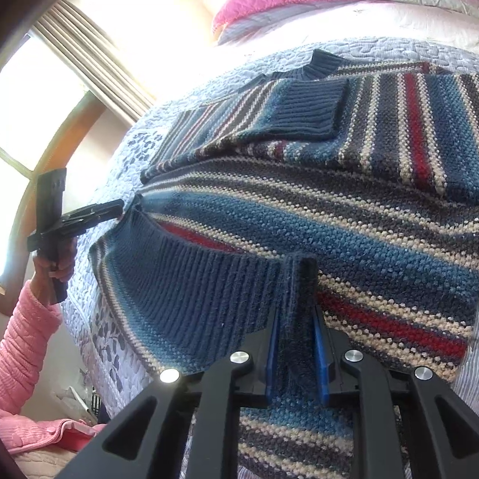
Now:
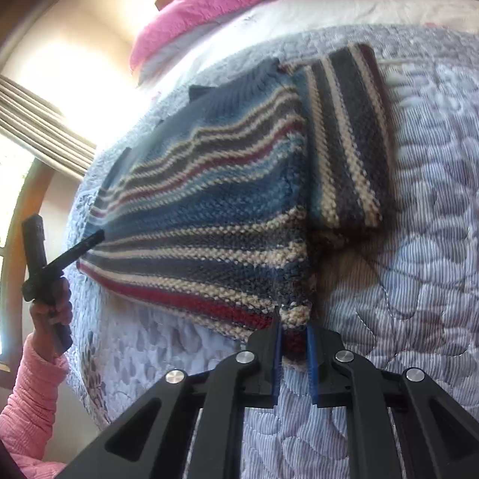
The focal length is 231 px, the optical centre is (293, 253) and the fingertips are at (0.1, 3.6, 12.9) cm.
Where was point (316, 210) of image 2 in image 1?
out of view
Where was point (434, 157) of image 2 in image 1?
out of view
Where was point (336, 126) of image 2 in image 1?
out of view
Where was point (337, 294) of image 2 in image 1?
out of view
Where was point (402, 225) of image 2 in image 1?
out of view
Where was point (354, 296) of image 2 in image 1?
out of view
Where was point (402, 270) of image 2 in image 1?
out of view
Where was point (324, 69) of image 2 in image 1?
[475, 84]
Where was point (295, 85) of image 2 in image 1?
[445, 85]
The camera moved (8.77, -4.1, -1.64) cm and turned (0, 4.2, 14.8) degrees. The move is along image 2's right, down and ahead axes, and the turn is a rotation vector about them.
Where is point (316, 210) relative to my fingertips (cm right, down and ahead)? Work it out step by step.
In image 1: out of view, so can't triangulate
Depth ≈ 12.1 cm
Right of the camera = (x - centre x) * depth / focal length = (316 - 293) * 12.1 / 231 = 1.2 cm
Down from the camera = (y - centre y) * depth / focal length = (210 - 253) * 12.1 / 231 = -2.3 cm
Offset = (right, down, depth) - fingertips = (1.2, -2.3, 12.1) - (0.1, 3.6, 12.9) = (1.1, -5.9, -0.8) cm
Between the fingers? no
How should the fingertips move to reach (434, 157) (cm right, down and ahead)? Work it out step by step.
In image 1: out of view, so can't triangulate
Depth ≈ 11.6 cm
Right of the camera ≈ 8.9 cm
Down from the camera ≈ -6.0 cm
Offset = (right, down, depth) - fingertips = (8.9, -6.0, 11.6) - (0.1, 3.6, 12.9) = (8.8, -9.6, -1.3) cm
Between the fingers? no
